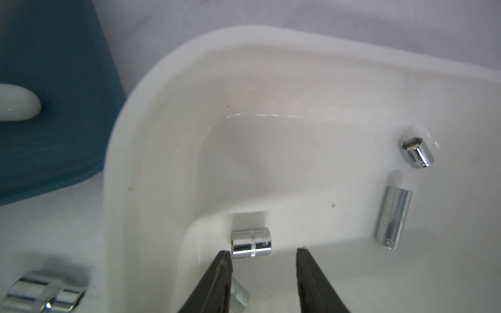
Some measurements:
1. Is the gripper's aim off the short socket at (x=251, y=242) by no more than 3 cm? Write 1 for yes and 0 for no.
1
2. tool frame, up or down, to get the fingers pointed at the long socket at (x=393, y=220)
down
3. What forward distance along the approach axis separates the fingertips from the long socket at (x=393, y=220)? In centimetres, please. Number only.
4.5
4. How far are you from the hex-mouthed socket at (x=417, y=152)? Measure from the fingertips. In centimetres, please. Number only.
14.3
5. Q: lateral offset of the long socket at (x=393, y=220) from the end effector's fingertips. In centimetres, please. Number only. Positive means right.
11.2
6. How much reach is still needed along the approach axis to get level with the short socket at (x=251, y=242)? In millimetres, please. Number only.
20
